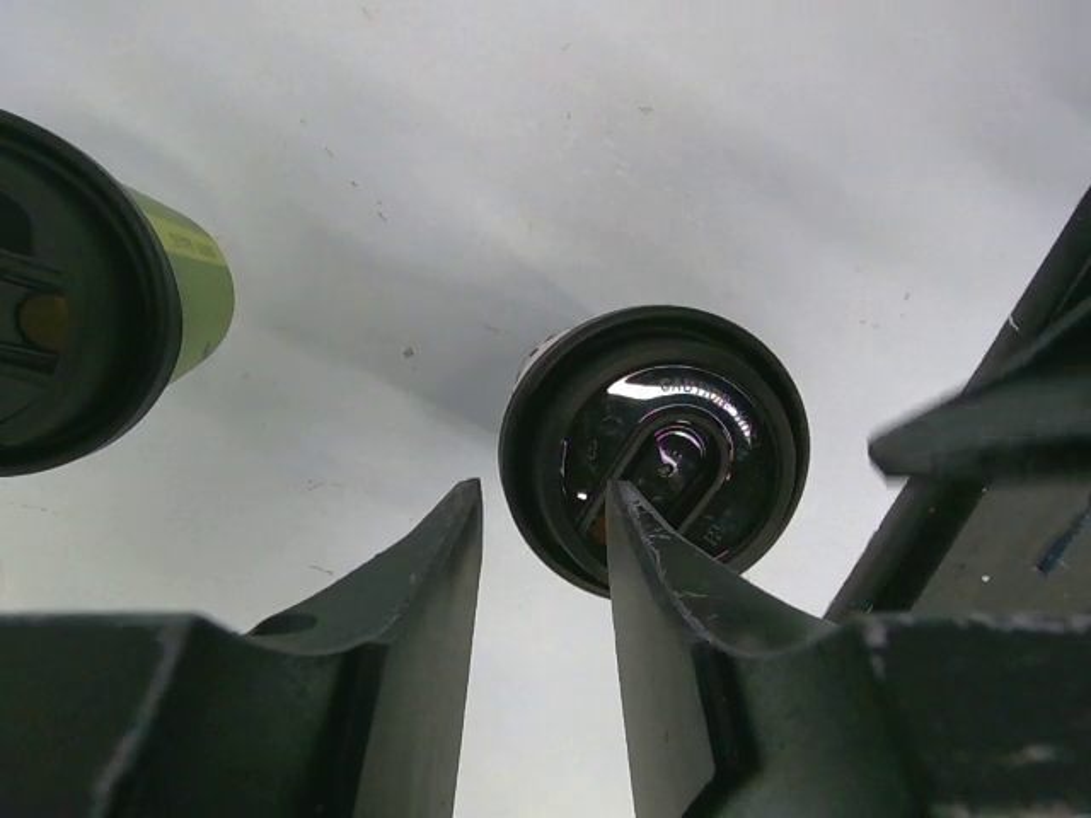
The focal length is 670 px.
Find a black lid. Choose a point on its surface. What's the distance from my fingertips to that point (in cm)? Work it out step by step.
Where the fingertips would meet: at (543, 493), depth ~ 14.9 cm
Black lid: at (89, 293), depth ~ 15.2 cm
Forward = object depth - fingertip depth = 15.2 - 14.9 = 0.3 cm
Right of the fingertips ~ -10.5 cm
Down from the fingertips ~ -4.6 cm
Straight-line distance = sqrt(forward**2 + right**2 + down**2) = sqrt(0.3**2 + (-10.5)**2 + (-4.6)**2) = 11.5 cm
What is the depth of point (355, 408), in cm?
28.6
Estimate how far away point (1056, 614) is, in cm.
36.9
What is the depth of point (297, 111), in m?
0.261
